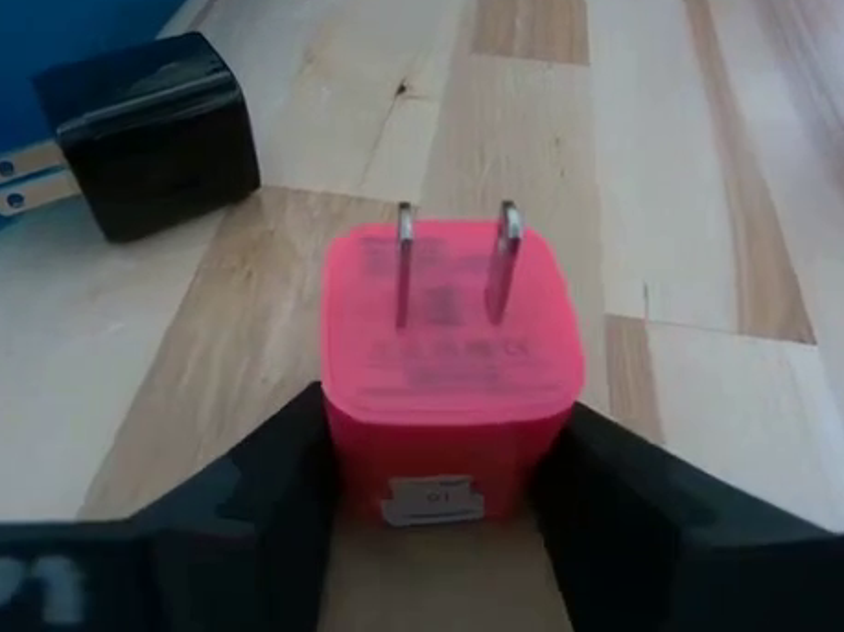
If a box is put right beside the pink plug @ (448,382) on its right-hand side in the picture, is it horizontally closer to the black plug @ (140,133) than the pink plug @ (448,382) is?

No

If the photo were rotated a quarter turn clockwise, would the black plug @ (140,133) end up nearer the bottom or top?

Top

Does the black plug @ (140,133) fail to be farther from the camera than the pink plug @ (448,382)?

No

